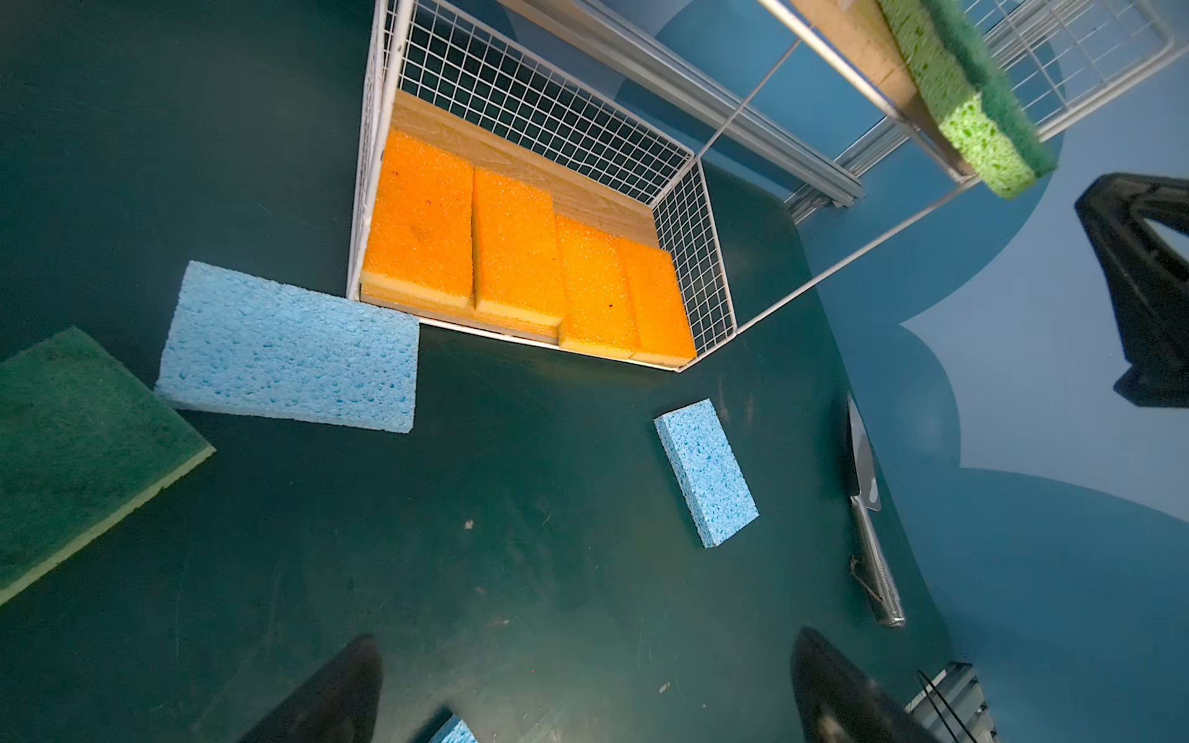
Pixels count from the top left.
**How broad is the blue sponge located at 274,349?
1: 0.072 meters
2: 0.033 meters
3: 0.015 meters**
1

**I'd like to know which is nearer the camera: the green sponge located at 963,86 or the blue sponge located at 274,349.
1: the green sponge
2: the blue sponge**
1

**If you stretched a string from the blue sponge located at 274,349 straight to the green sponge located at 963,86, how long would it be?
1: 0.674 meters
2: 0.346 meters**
2

